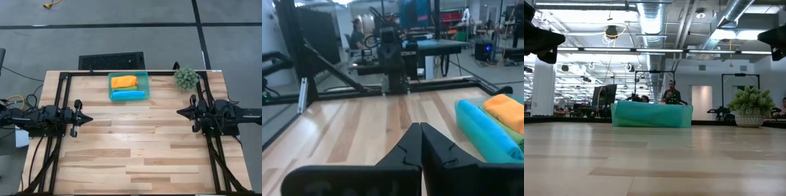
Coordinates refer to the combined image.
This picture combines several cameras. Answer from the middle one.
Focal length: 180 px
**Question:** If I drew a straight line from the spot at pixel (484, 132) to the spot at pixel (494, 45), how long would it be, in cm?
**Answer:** About 479.6 centimeters.

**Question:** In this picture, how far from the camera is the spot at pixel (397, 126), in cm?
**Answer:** About 52.0 centimeters.

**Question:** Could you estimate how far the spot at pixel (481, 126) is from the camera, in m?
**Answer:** About 0.382 meters.

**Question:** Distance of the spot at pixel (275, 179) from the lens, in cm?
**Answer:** About 37.0 centimeters.

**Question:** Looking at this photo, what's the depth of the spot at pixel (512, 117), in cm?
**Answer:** About 40.4 centimeters.

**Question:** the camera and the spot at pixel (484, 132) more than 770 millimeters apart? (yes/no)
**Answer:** No.

